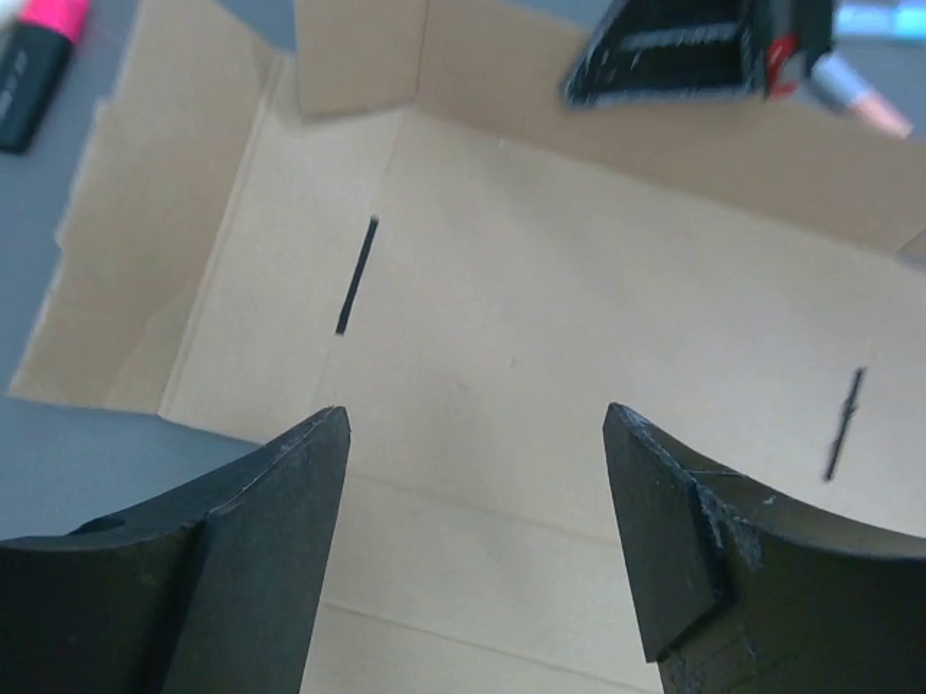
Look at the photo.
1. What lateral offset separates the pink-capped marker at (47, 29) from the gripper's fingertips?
Left by 9.1 in.
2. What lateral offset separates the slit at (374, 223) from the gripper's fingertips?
Left by 2.0 in.
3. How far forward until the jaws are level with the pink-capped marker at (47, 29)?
Around 9.5 in.
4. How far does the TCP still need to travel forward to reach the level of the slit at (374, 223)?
Around 5.8 in.
